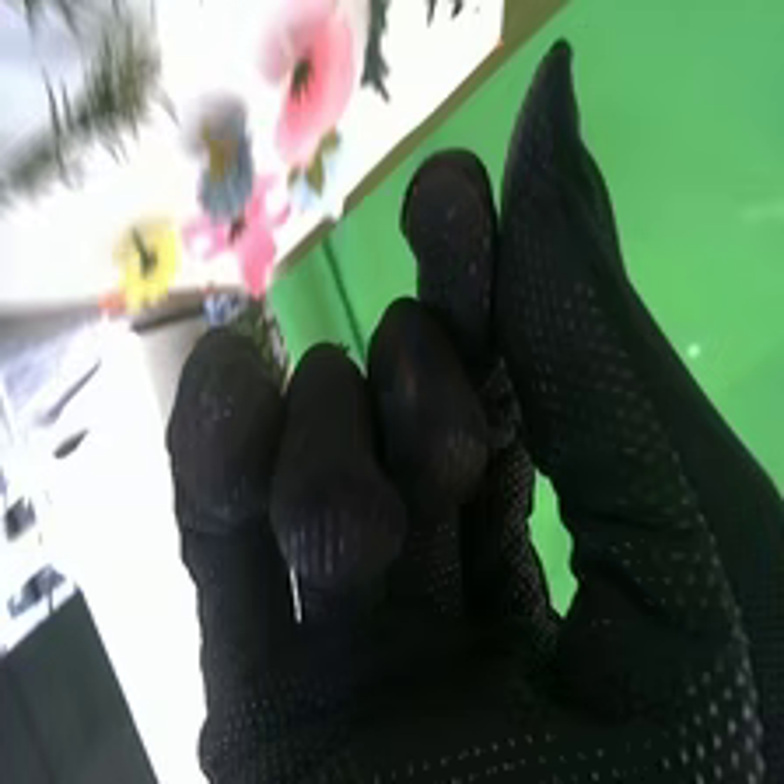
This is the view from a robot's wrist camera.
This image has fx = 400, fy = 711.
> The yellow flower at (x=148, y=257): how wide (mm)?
34 millimetres.
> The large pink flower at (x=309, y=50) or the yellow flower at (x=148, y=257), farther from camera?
The yellow flower.
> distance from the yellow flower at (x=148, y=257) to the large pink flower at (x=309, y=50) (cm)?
13.2 centimetres.
